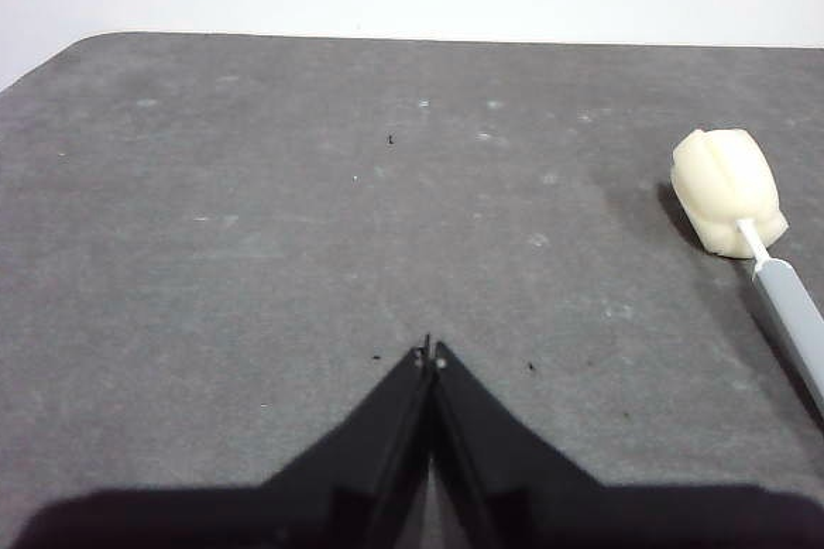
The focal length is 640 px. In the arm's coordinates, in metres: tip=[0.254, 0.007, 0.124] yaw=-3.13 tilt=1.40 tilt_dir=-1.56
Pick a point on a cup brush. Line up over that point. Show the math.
Cup brush: at (758, 249)
Spot straight below the gripper: below the image
Offset right in the image ≈ 0.180 m
Offset up in the image ≈ 0.196 m
Image right, in the arm's axes = (cos(yaw), sin(yaw)) = (cos(-3.13), sin(-3.13)) = (-1.000, -0.012)
Image up, in the arm's axes = (-sin(yaw), cos(yaw)) = (0.012, -1.000)
Move = offset right · image right + offset up · image up = 0.180 · (-1.000, -0.012) + 0.196 · (0.012, -1.000) = (-0.178, -0.198) m
Goal = tip + move = (0.254, 0.007) + (-0.178, -0.198) = (0.076, -0.191) m
Distance to move = √((-0.178)² + (-0.198)²) = 0.266 m
Lined up to begin with (within 0.02 m)? 0.266 ≥ 0.02, so no
